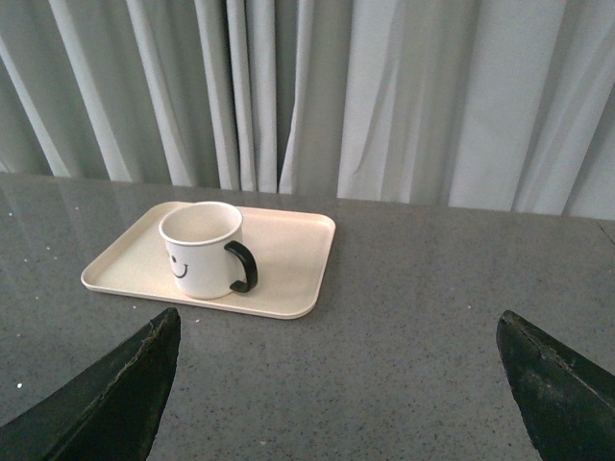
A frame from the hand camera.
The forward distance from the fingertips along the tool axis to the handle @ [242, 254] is 28 cm.
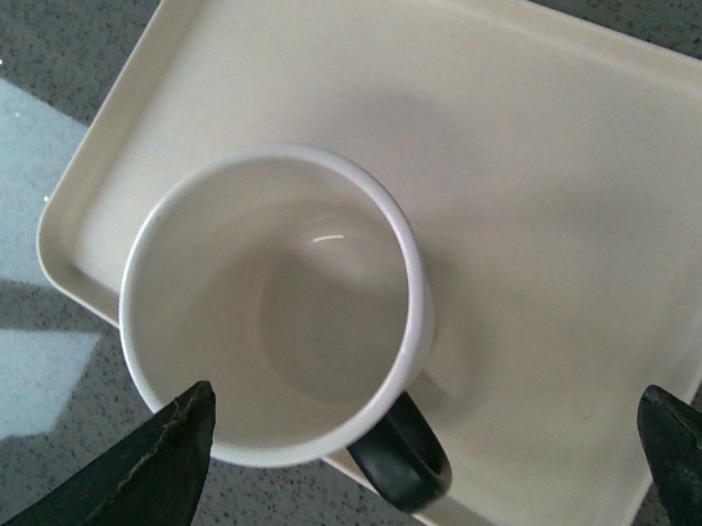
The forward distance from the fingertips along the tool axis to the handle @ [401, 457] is 3 cm.
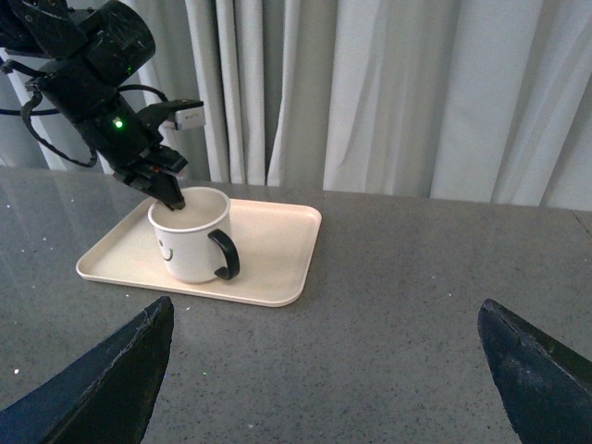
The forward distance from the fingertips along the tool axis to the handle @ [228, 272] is 28 cm.
